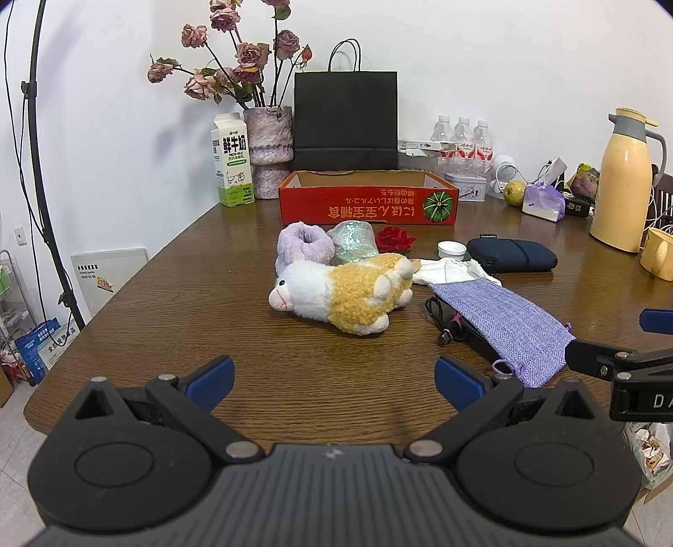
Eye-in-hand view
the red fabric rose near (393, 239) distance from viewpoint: 16 inches
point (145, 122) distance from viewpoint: 30 inches
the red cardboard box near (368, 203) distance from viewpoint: 21 inches
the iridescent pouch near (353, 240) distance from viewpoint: 14 inches
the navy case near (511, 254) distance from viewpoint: 15 inches
